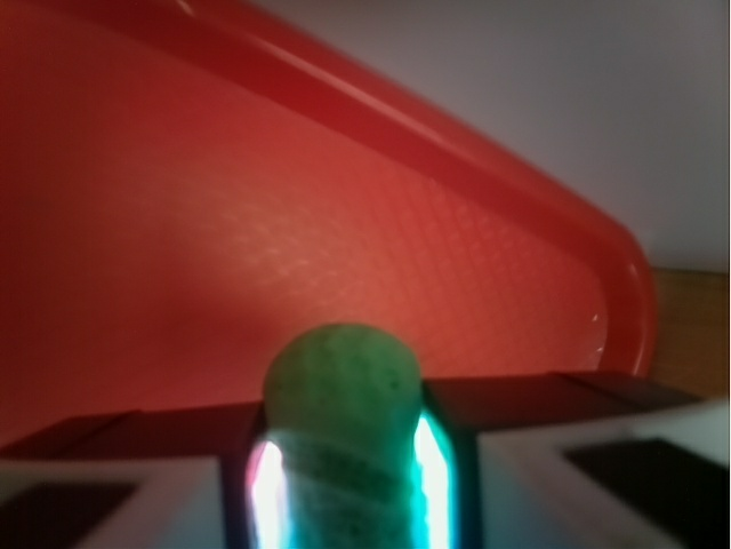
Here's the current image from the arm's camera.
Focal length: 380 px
[request] Report the point-to-point distance between the spot at pixel (29,148) and the spot at pixel (78,60).
(A) 3.4 cm
(B) 8.2 cm
(C) 12.6 cm
(D) 5.3 cm
[reply] A
[request] How far apart, point to point, are the spot at pixel (33,300) and the spot at pixel (64,283)? In cm, please.
[reply] 1.2 cm
[request] Measure how far the spot at pixel (86,24) and the spot at pixel (51,228) are from each other.
(A) 7.0 cm
(B) 11.0 cm
[reply] A
[request] Looking at this photo, what's the depth of the spot at pixel (64,283)?
(A) 8.5 cm
(B) 12.6 cm
[reply] B
